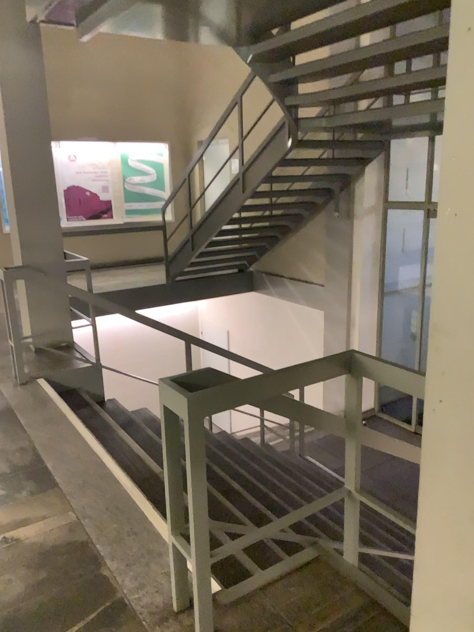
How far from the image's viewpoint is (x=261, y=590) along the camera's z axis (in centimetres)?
201

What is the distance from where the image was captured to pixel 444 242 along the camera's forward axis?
1076 mm

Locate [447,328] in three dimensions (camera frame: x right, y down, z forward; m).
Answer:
(0.44, 0.04, 1.10)

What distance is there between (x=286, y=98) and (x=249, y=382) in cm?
368

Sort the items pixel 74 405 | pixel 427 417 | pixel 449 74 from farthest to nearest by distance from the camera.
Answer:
pixel 74 405, pixel 427 417, pixel 449 74

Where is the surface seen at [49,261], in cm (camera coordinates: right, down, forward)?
(-168, -43, 471)

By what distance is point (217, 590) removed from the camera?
194 cm

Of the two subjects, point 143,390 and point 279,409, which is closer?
point 279,409

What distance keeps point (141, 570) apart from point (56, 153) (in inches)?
148

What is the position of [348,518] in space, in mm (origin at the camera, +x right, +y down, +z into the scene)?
(419, 782, 1953)

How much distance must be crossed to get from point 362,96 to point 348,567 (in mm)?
3446

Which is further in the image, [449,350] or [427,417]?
[427,417]

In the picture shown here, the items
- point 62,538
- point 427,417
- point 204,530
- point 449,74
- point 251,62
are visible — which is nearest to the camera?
point 449,74

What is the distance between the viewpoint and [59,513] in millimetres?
2475

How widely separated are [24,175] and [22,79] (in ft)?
2.68

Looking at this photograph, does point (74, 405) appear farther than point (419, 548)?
Yes

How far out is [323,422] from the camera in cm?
206

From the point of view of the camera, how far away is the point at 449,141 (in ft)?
3.38

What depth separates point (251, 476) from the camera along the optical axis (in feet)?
12.8

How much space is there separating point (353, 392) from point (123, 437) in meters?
2.11

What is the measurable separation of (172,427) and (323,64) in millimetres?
3308

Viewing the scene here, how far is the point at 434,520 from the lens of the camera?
48.0 inches

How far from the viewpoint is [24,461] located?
9.71ft
